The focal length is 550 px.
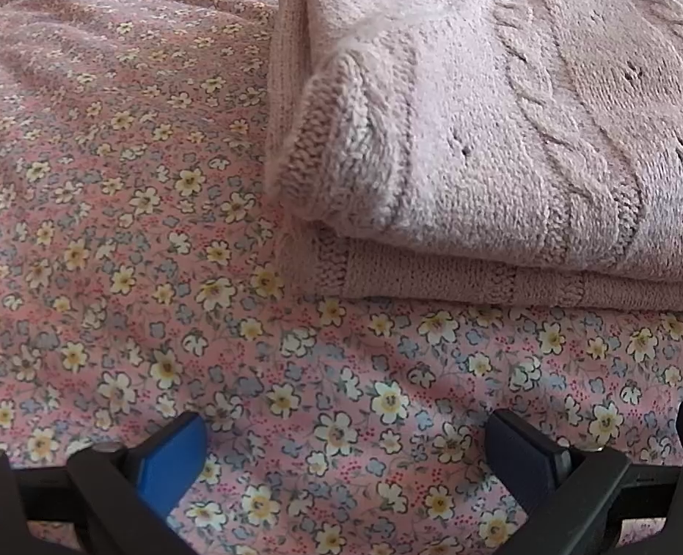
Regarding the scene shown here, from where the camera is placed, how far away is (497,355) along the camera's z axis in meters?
0.14

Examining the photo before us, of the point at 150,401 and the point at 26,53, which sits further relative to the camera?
the point at 26,53

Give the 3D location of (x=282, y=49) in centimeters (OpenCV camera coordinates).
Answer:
(-1.9, -7.2, 16.2)

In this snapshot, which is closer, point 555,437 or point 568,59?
point 555,437

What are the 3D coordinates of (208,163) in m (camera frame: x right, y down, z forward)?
(-0.049, -0.042, 0.193)

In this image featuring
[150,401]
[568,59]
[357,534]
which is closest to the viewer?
[357,534]

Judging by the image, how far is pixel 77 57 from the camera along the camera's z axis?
26.1cm

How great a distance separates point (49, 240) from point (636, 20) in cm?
23.6

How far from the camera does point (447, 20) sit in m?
0.16

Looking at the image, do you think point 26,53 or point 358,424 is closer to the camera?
point 358,424

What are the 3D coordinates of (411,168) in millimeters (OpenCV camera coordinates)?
(15, -23, 112)

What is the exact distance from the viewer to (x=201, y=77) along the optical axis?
235 mm

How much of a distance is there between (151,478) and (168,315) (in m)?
0.07

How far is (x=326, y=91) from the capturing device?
0.11m

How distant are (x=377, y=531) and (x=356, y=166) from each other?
8.1cm

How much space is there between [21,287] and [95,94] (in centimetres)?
11.5

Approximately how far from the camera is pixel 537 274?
0.447 feet

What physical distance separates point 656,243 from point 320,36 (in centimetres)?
10.6

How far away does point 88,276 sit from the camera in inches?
6.35

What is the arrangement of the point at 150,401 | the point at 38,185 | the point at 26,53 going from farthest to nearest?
the point at 26,53
the point at 38,185
the point at 150,401

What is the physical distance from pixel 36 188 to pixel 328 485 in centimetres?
15.9

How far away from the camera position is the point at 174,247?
169mm

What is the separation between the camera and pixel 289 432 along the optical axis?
128mm
